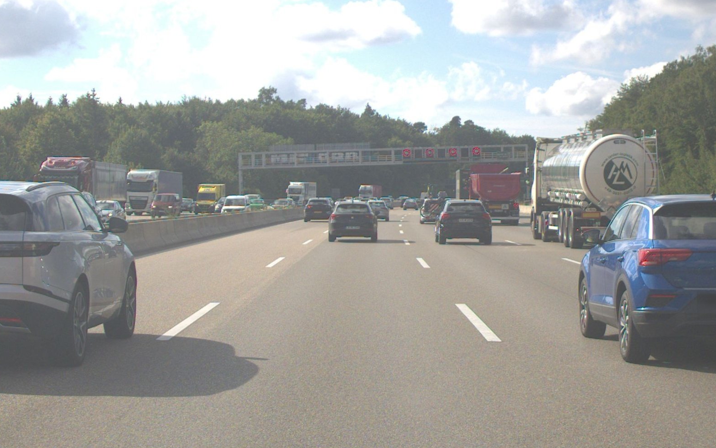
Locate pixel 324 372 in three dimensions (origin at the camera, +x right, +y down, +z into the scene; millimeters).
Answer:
(-293, 1294, 13718)

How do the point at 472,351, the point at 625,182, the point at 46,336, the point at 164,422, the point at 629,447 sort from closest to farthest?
1. the point at 629,447
2. the point at 164,422
3. the point at 46,336
4. the point at 472,351
5. the point at 625,182

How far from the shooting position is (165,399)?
467 inches

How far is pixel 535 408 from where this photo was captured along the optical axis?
11.3 meters

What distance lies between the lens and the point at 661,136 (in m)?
45.5

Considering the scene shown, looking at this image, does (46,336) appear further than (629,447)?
Yes

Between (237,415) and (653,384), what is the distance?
3785mm

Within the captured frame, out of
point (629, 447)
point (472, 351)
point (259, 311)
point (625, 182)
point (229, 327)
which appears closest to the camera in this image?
point (629, 447)

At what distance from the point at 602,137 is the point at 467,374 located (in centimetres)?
3798

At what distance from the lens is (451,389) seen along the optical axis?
12.5 m

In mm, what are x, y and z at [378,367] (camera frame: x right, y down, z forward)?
(185, 1282, 13997)

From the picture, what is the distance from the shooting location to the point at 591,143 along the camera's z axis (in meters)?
54.4

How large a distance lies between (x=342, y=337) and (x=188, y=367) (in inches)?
130

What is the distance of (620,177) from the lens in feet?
149

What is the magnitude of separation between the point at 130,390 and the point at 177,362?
2.20 m

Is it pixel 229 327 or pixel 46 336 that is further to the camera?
pixel 229 327

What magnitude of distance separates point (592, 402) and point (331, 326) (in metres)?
7.15

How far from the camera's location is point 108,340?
15044 millimetres

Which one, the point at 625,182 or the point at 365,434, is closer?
the point at 365,434

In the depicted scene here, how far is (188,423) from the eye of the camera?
1051 cm

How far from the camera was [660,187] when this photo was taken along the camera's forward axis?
45.5 m

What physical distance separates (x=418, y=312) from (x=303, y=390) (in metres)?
8.59

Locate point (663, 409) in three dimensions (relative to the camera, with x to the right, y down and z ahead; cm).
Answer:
(222, 134, 1134)
